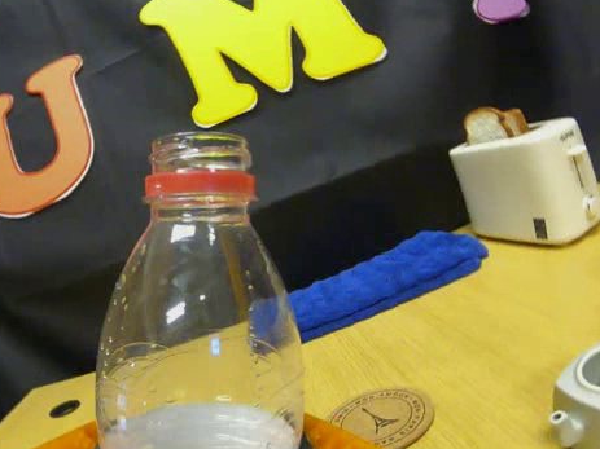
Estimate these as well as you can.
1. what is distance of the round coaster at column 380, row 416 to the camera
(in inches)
around 11.4 in
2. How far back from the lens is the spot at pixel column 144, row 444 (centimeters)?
around 7.9 cm
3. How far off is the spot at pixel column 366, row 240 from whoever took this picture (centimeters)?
around 64.0 cm
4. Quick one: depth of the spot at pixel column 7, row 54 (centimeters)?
around 56.6 cm
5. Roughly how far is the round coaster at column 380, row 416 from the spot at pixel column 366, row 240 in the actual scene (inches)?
around 14.9 in
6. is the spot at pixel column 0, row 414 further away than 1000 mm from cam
no
